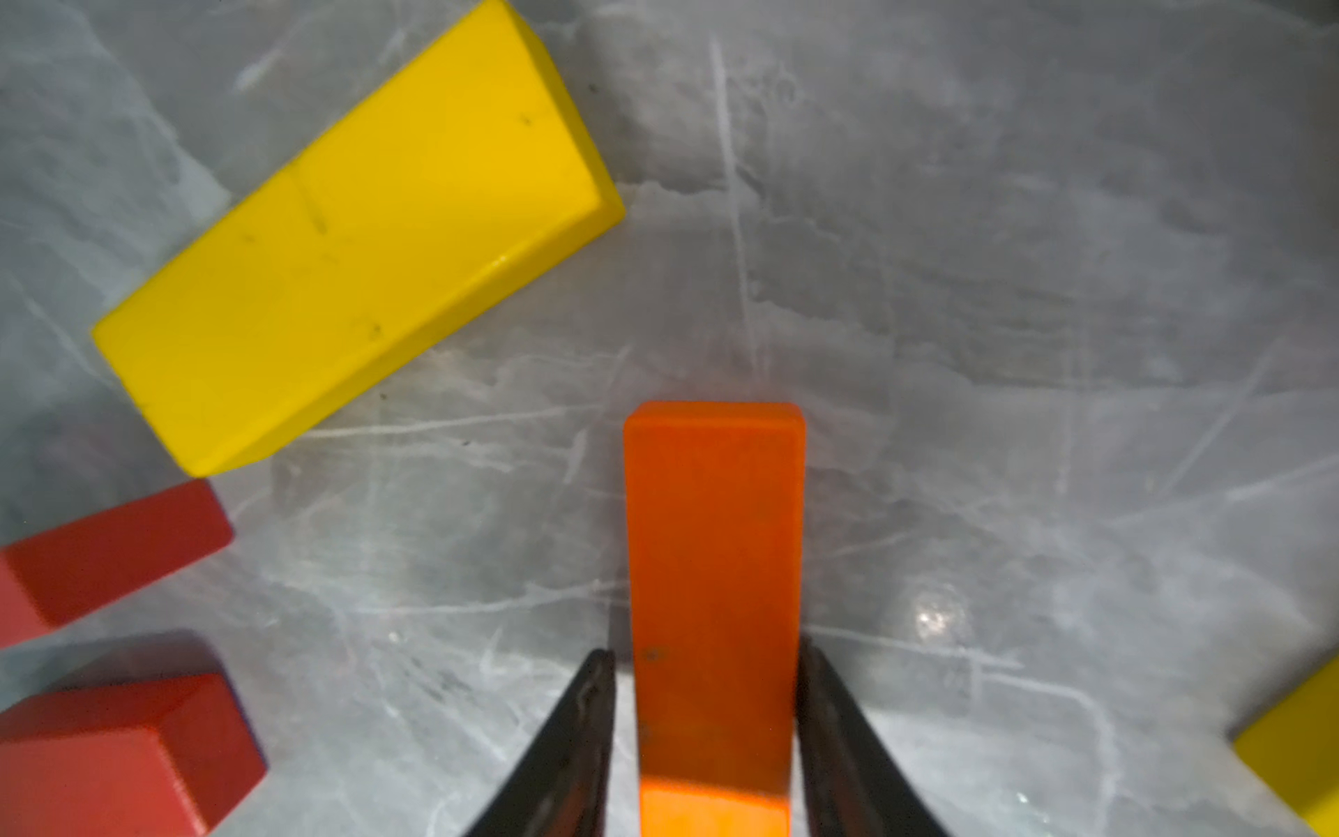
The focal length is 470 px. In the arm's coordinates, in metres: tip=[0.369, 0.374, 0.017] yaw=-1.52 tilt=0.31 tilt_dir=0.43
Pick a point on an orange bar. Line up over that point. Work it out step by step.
Orange bar: at (713, 460)
Spot straight below the gripper: (689, 677)
Gap right in the picture ~ 0.005 m
Gap up in the picture ~ 0.046 m
Picture right, in the arm's axes = (cos(yaw), sin(yaw)) = (cos(-1.52), sin(-1.52)) = (0.051, -0.999)
Picture up, in the arm's axes = (-sin(yaw), cos(yaw)) = (0.999, 0.051)
Move = gap right * picture right + gap up * picture up = 0.005 * (0.051, -0.999) + 0.046 * (0.999, 0.051) = (0.046, -0.003) m
Target = tip + move = (0.369, 0.374) + (0.046, -0.003) = (0.415, 0.371) m
Length of the move = sqrt(0.046**2 + (-0.003)**2) = 0.046 m
Lined up to begin with (within 0.02 m)? 0.046 >= 0.02, so no
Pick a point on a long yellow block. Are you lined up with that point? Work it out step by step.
Long yellow block: at (453, 187)
Spot straight below the gripper: (689, 677)
Gap right in the picture ~ -0.035 m
Gap up in the picture ~ 0.084 m
Picture right, in the arm's axes = (cos(yaw), sin(yaw)) = (cos(-1.52), sin(-1.52)) = (0.051, -0.999)
Picture up, in the arm's axes = (-sin(yaw), cos(yaw)) = (0.999, 0.051)
Move = gap right * picture right + gap up * picture up = -0.035 * (0.051, -0.999) + 0.084 * (0.999, 0.051) = (0.082, 0.039) m
Target = tip + move = (0.369, 0.374) + (0.082, 0.039) = (0.451, 0.413) m
Length of the move = sqrt(0.082**2 + 0.039**2) = 0.091 m
Lined up (within 0.02 m)? 0.091 >= 0.02, so no
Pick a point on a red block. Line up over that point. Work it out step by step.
Red block: at (137, 759)
Spot straight below the gripper: (689, 677)
Gap right in the picture ~ -0.118 m
Gap up in the picture ~ -0.021 m
Picture right, in the arm's axes = (cos(yaw), sin(yaw)) = (cos(-1.52), sin(-1.52)) = (0.051, -0.999)
Picture up, in the arm's axes = (-sin(yaw), cos(yaw)) = (0.999, 0.051)
Move = gap right * picture right + gap up * picture up = -0.118 * (0.051, -0.999) + (-0.021) * (0.999, 0.051) = (-0.027, 0.117) m
Target = tip + move = (0.369, 0.374) + (-0.027, 0.117) = (0.342, 0.491) m
Length of the move = sqrt((-0.027)**2 + 0.117**2) = 0.120 m
Lined up to begin with (within 0.02 m)? 0.120 >= 0.02, so no
